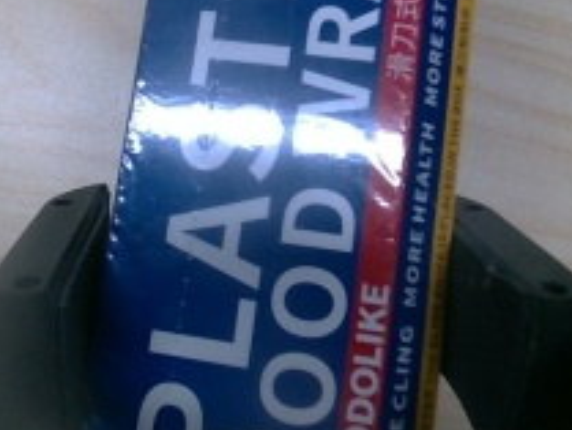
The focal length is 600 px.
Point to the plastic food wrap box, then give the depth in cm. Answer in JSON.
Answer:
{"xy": [283, 143], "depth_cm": 7.9}

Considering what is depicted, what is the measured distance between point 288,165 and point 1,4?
96mm

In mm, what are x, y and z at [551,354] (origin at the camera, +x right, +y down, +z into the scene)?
(30, 16, 74)

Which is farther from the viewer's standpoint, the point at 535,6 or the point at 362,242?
the point at 535,6

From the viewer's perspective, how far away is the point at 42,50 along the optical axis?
0.132 metres

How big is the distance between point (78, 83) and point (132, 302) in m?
0.075

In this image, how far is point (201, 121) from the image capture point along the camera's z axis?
8.0cm

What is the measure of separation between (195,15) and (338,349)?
0.160 feet

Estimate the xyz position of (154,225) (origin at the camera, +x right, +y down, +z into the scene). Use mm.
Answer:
(-18, 1, 79)

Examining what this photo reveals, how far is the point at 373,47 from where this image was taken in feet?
0.264

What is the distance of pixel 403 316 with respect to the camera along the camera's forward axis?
77mm

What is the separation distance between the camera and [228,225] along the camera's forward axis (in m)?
0.078

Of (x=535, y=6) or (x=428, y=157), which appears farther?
(x=535, y=6)

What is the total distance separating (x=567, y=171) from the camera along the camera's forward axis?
0.496 feet

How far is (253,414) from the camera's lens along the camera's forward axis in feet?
0.246

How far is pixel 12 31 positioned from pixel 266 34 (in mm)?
82

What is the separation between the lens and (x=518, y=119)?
0.493 feet
